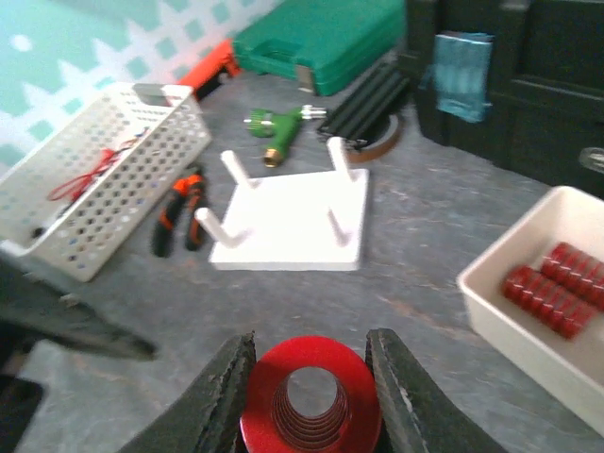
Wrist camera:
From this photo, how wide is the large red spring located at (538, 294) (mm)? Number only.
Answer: 27
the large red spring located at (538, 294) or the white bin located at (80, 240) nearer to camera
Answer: large red spring
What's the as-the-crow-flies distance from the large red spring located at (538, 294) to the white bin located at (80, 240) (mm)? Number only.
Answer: 458
